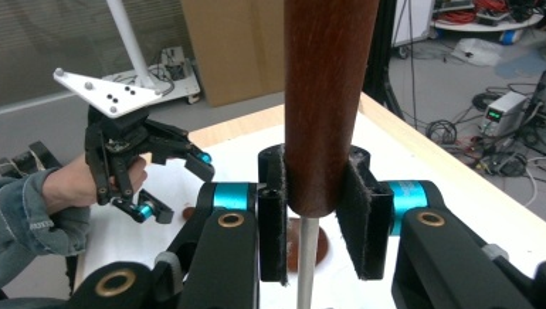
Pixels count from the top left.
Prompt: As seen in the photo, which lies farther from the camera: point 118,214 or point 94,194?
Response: Point 118,214

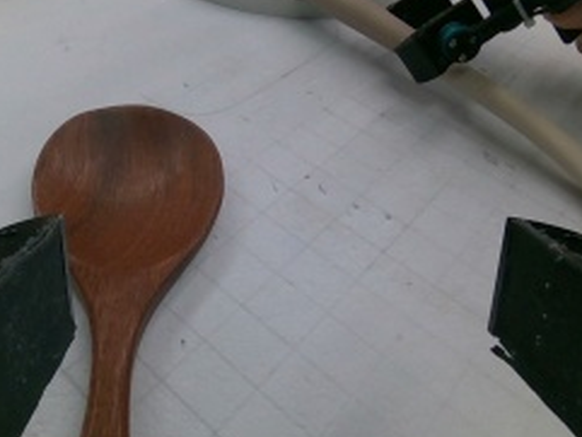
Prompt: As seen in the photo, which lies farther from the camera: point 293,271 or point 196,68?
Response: Point 196,68

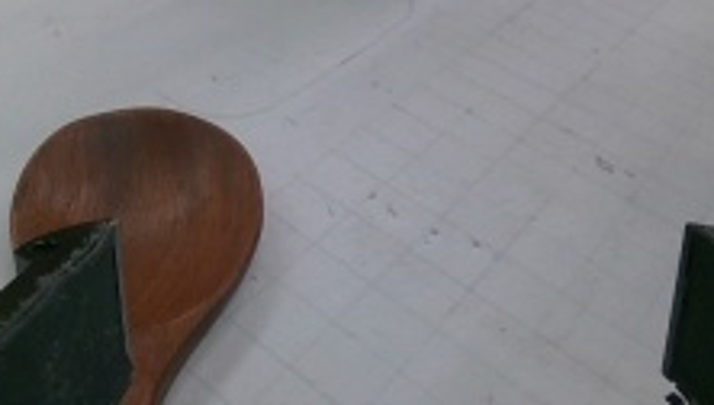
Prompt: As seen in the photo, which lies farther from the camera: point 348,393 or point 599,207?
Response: Point 599,207

